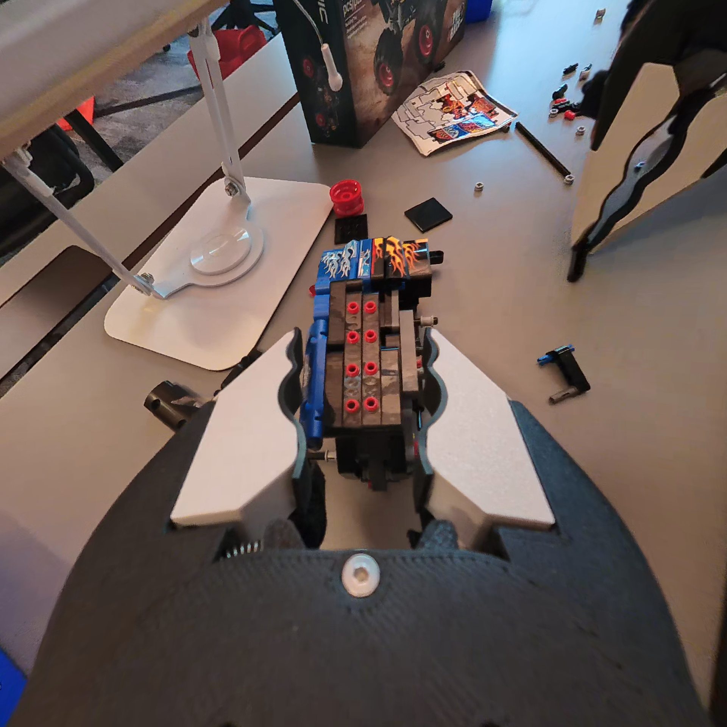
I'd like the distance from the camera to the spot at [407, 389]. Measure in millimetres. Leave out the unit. 146
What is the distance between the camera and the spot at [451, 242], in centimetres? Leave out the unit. 26.8
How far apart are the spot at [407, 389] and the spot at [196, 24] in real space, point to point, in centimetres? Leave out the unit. 24.5
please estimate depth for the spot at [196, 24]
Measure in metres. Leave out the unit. 0.179
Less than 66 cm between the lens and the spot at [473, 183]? Yep
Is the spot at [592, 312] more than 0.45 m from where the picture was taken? Nope
